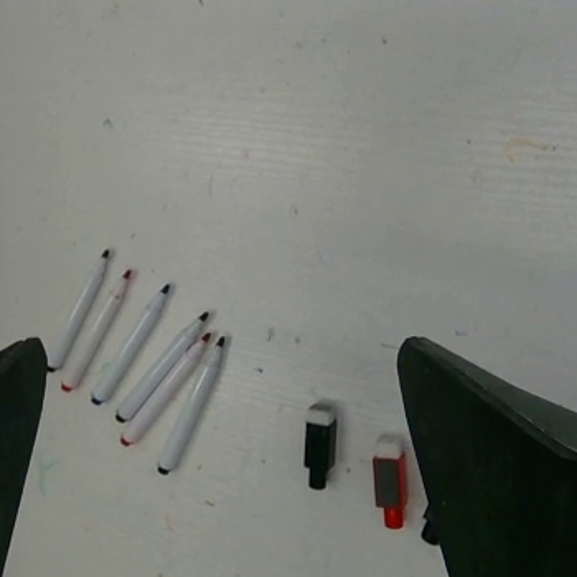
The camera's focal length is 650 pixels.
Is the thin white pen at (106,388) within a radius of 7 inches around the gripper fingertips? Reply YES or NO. NO
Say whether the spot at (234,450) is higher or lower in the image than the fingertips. lower
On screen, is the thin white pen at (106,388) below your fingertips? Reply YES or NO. YES
